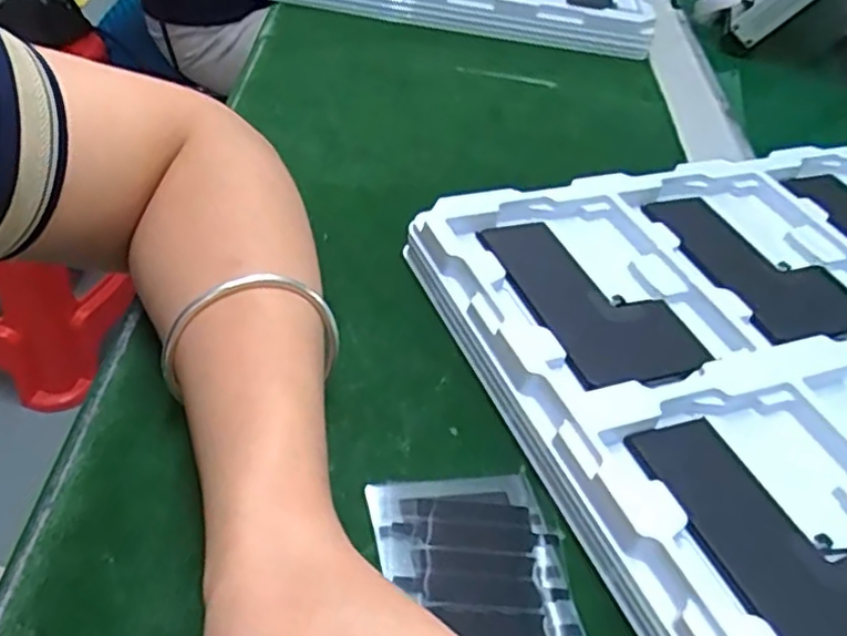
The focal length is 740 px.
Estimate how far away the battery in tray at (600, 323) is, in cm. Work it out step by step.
Endpoints: (479, 233), (711, 359)
Physical size ≈ 12.2 cm
Size in pixels = √((711 - 479)² + (359 - 233)²) = 264 px
Depth = focal length × physical size / size in pixels = 740 × 12.2 / 264 = 34.2 cm
